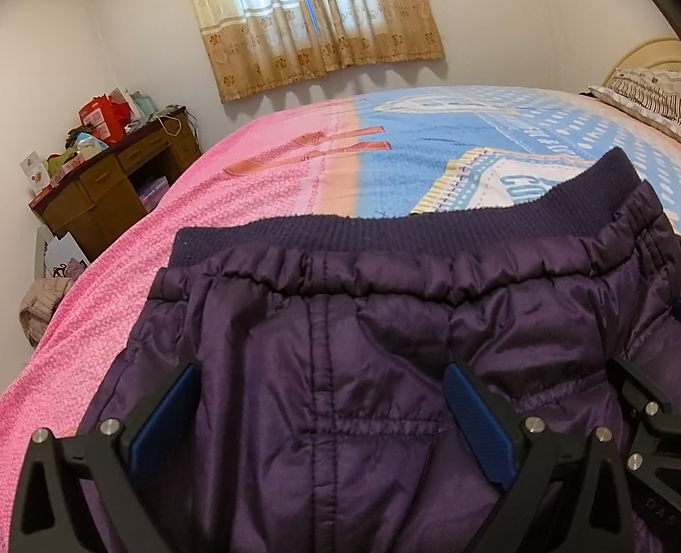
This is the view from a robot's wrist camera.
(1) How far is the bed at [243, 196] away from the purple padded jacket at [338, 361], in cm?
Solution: About 30.0 cm, straight-line.
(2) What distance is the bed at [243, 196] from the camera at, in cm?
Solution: It's about 34.4 cm away.
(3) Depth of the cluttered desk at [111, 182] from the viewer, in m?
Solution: The cluttered desk at [111, 182] sits about 1.011 m away.
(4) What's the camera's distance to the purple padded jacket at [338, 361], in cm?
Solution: About 10.5 cm from the camera.
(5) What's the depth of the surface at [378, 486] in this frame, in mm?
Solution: The depth is 80 mm.
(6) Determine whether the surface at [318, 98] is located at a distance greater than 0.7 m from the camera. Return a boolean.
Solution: True
